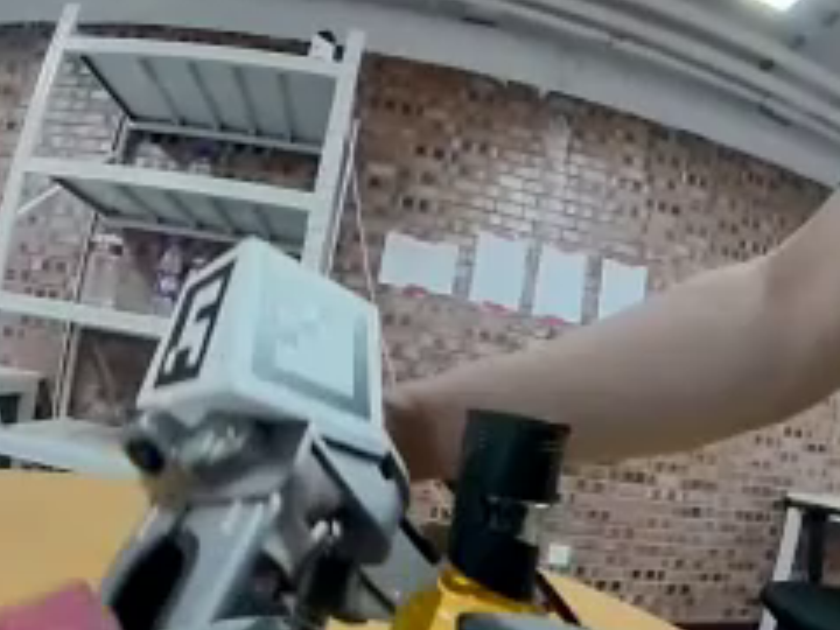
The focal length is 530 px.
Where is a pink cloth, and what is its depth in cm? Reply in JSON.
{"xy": [68, 621], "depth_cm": 12.1}
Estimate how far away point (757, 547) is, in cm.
222.5
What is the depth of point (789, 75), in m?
2.053
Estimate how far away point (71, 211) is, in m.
2.018
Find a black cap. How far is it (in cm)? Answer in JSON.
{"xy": [509, 460], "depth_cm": 15.2}
